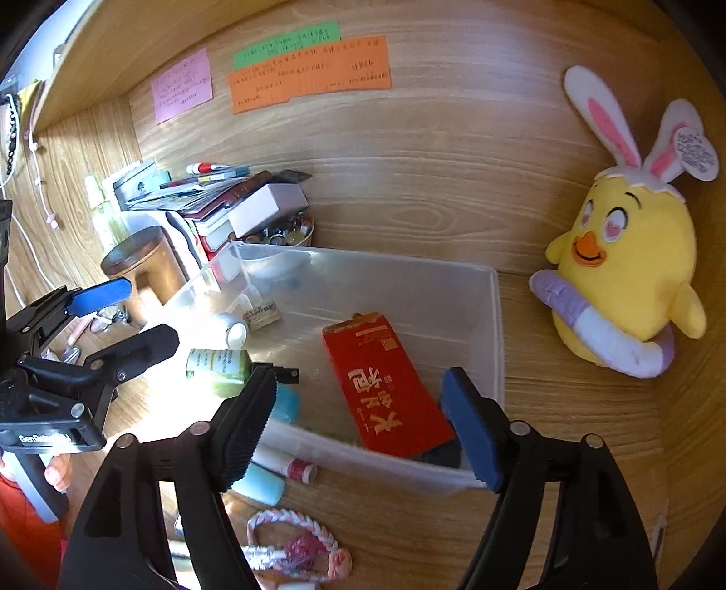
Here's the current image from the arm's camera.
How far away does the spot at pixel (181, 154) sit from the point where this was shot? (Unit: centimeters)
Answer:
about 34.7cm
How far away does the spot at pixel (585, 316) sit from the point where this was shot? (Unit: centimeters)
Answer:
about 14.9cm
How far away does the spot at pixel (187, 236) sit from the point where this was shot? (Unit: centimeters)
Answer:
about 28.8cm
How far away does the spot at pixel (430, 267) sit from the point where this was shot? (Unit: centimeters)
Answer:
about 21.8cm
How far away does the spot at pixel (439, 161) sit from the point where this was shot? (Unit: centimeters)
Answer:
about 26.4cm
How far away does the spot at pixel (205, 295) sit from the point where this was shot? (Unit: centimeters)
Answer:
about 24.4cm
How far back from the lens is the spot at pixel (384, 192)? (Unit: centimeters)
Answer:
about 30.8cm
